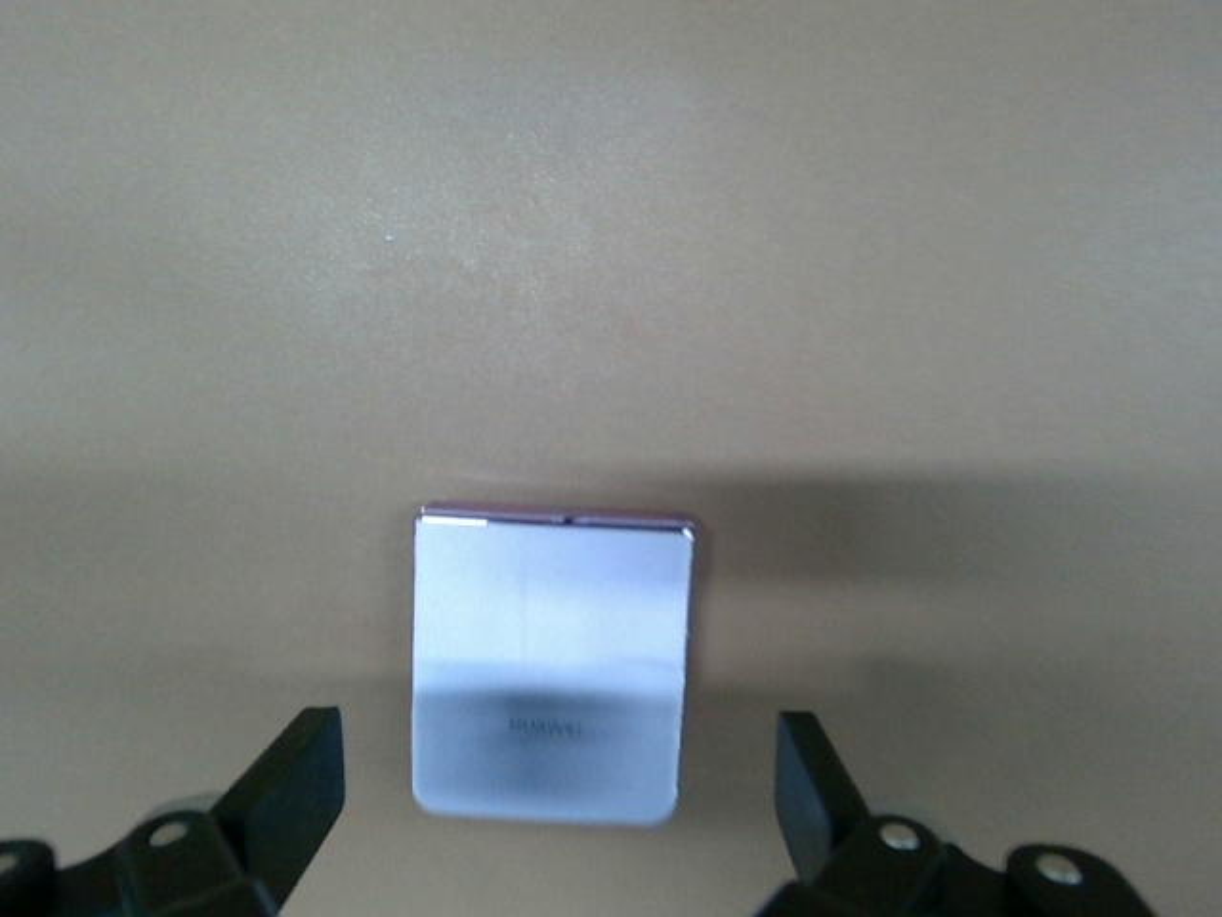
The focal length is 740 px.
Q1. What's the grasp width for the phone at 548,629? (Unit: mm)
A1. 73 mm

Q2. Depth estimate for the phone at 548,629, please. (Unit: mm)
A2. 198 mm

